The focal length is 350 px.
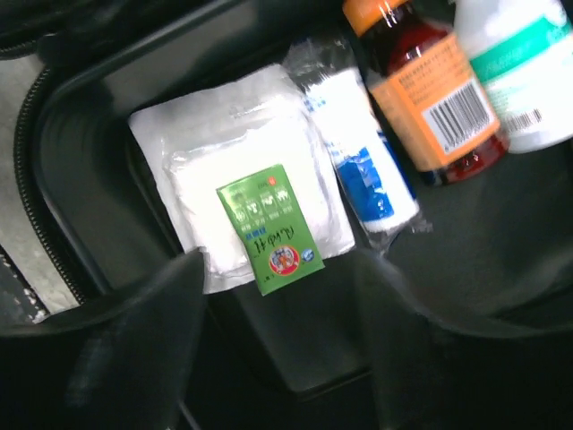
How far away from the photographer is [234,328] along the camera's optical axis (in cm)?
22.7

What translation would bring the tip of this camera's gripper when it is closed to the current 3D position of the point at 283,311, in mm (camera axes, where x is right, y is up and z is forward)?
(-1, -44, 75)

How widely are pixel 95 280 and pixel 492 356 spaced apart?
13.8cm

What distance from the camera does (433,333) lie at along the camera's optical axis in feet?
0.22

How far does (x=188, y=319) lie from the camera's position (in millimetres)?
121

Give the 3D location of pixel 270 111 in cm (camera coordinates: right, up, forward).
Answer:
(-1.2, 5.2, 17.9)

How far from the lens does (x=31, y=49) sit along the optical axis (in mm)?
112

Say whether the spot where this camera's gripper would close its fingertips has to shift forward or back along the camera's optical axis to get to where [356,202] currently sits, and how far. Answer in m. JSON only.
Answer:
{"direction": "forward", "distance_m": 0.033}

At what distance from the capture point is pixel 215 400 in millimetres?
177

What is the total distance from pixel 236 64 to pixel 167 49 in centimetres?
6.0

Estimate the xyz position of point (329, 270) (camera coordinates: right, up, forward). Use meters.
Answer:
(0.022, -0.036, 0.217)

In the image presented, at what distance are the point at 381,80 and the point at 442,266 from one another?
0.395 feet

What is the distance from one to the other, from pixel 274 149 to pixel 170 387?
4.62 inches

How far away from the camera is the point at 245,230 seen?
173 millimetres

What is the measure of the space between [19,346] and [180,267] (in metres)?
0.07

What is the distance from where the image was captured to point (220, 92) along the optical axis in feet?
0.59

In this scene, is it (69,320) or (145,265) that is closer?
(69,320)

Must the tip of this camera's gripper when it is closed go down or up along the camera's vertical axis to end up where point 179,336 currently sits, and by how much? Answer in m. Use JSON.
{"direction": "down", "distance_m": 0.021}

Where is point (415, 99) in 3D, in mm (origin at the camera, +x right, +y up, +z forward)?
(55, 51, 156)

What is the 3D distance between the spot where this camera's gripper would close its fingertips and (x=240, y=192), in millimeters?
42

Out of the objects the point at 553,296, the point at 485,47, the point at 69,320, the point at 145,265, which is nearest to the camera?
the point at 69,320

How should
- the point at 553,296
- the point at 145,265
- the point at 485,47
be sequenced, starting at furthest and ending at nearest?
the point at 553,296, the point at 145,265, the point at 485,47

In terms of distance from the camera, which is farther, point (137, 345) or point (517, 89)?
point (517, 89)

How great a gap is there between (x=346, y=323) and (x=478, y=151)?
130 millimetres

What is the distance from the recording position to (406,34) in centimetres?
15.2

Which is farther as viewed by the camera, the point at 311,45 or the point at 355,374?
the point at 355,374

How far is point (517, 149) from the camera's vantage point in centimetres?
17.3
